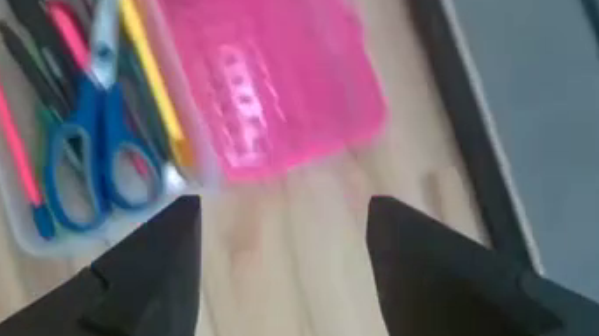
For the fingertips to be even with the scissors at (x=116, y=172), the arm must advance 24.9 centimeters.
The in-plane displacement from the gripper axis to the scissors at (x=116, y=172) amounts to 9.0 centimeters to the left and 11.0 centimeters down.
